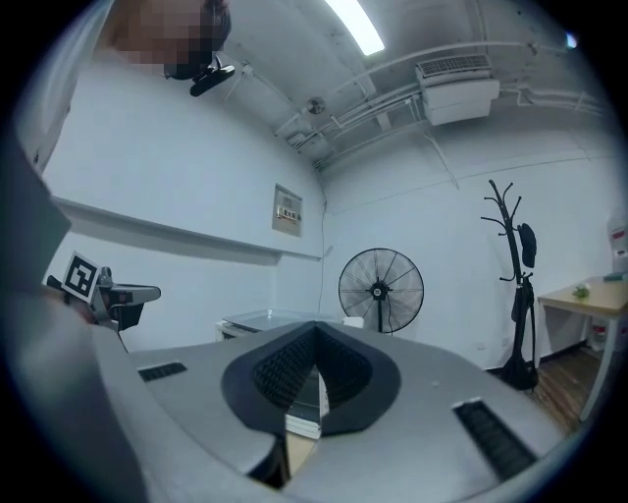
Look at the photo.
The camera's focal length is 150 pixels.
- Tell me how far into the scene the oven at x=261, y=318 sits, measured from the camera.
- Estimated at 48.7 cm.
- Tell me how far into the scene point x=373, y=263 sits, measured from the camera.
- Estimated at 134.1 cm.
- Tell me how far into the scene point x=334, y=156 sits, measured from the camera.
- Estimated at 220.7 cm.
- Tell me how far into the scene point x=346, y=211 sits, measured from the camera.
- Estimated at 208.1 cm.
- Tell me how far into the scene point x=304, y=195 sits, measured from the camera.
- Estimated at 204.7 cm.
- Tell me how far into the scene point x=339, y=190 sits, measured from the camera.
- Estimated at 222.5 cm.
